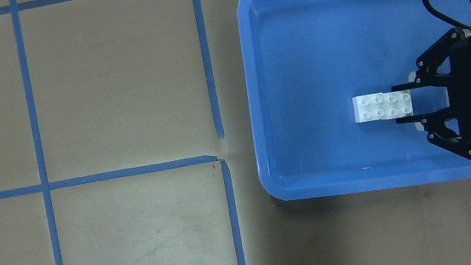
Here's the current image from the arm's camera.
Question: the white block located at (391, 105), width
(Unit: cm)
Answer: 3.2 cm

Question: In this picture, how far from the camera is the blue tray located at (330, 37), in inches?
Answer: 19.7 in

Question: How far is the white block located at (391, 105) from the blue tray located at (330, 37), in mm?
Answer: 114 mm

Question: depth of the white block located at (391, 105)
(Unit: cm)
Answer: 47.9 cm

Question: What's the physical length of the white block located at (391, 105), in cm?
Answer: 6.8 cm

